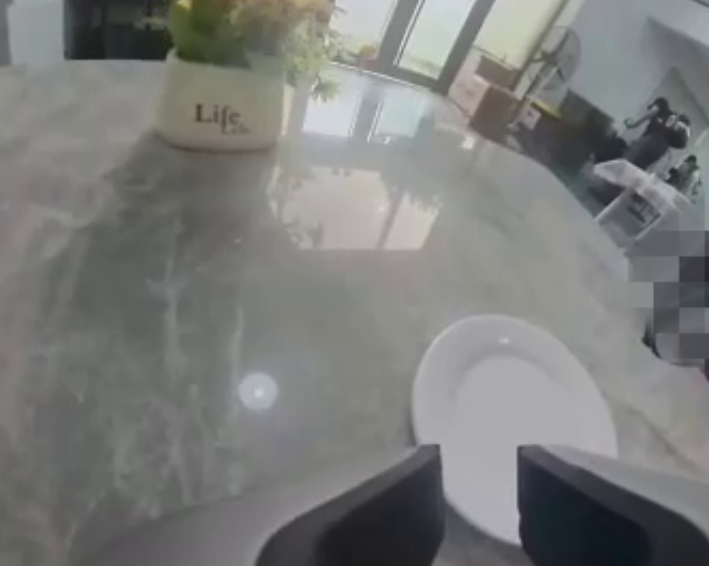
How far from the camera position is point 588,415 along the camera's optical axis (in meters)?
0.185

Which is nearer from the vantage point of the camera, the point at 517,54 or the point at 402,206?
the point at 402,206

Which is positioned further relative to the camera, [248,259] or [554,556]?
[248,259]

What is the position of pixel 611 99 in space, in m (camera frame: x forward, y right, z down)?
(3.213, 3.440, -2.791)

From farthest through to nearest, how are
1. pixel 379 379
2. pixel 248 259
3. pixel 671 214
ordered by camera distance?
pixel 671 214 → pixel 248 259 → pixel 379 379

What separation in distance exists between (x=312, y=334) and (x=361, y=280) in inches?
2.32

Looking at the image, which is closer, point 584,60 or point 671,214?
point 671,214

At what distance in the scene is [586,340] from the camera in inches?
9.76

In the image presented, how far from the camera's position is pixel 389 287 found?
24.5cm

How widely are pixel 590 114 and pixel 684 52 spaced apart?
2.340 meters

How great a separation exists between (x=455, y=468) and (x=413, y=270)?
0.517 ft

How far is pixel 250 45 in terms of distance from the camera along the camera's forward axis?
24.8cm

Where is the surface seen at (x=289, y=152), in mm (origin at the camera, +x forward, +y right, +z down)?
(340, -72, -134)

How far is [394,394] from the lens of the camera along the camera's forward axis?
189 millimetres

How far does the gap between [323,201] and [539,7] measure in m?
4.449

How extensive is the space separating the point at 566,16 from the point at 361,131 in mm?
4357

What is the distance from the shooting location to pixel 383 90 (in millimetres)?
3096

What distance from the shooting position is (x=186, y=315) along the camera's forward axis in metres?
0.199

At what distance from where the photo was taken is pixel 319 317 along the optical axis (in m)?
0.216

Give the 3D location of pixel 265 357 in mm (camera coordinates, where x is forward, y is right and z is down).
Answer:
(191, -52, 42)

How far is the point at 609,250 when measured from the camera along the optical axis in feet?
1.306

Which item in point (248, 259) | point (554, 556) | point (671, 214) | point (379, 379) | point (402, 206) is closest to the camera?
point (554, 556)

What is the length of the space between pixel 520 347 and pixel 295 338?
0.161m
